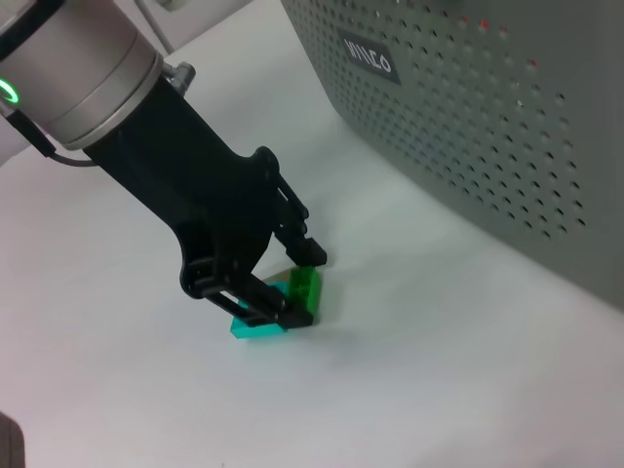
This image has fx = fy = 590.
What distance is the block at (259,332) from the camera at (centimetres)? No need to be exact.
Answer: 34
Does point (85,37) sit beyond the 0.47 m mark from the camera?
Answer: No.
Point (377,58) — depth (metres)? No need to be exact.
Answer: 0.29
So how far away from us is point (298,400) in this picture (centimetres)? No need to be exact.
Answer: 31
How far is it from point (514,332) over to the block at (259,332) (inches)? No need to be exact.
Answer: 6
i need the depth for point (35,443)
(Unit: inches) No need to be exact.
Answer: 15
